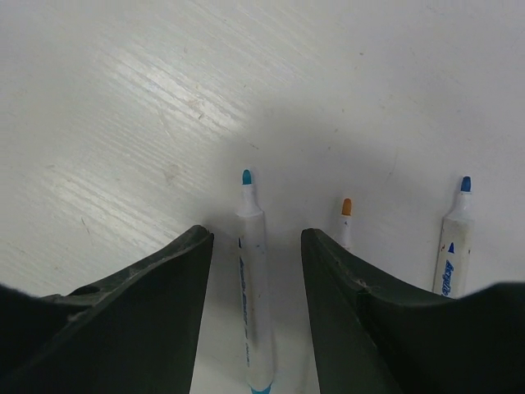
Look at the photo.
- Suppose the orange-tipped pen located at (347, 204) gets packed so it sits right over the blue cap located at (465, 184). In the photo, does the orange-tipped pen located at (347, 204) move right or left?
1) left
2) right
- 2) right
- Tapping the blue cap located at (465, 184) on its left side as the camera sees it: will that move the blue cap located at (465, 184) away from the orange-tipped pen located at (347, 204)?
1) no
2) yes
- 2) yes
